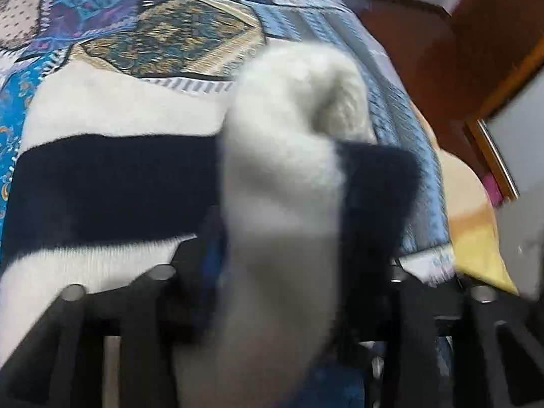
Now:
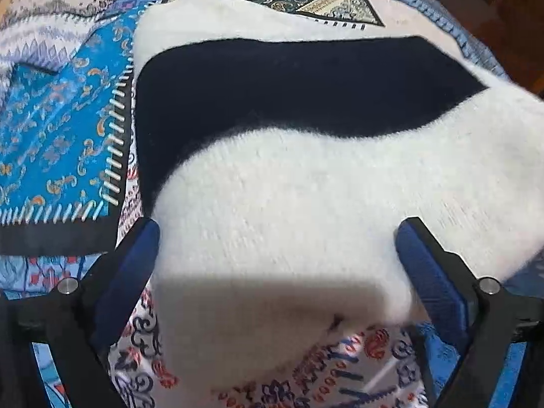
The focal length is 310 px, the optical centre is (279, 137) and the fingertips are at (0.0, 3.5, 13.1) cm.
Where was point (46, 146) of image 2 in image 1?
out of view
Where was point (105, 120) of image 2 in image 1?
[7, 186]
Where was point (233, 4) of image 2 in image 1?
[103, 80]
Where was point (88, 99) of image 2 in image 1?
out of view
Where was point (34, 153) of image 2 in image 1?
out of view
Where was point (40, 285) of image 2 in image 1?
out of view
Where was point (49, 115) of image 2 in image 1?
out of view
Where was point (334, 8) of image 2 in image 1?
[226, 63]
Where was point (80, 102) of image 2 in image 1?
out of view
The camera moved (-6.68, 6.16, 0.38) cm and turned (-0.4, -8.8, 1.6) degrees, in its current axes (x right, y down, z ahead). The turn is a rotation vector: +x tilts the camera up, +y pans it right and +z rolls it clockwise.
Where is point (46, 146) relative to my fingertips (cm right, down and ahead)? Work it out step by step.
In image 1: out of view, so can't triangulate
Depth ≈ 21.3 cm
Right of the camera ≈ -20.3 cm
Down from the camera ≈ 0.7 cm
Offset = (right, down, depth) - fingertips = (-20.3, 0.7, 21.3) - (0.0, 3.5, 13.1) = (-20.3, -2.8, 8.2) cm
Between the fingers? no
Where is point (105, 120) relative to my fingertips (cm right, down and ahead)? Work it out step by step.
In image 1: (7, 186)
Lens distortion: too large to triangulate
Depth ≈ 22.7 cm
Right of the camera ≈ -14.4 cm
Down from the camera ≈ -1.4 cm
Offset = (right, down, depth) - fingertips = (-14.4, -1.4, 22.7) - (0.0, 3.5, 13.1) = (-14.4, -4.9, 9.6) cm
Between the fingers? no
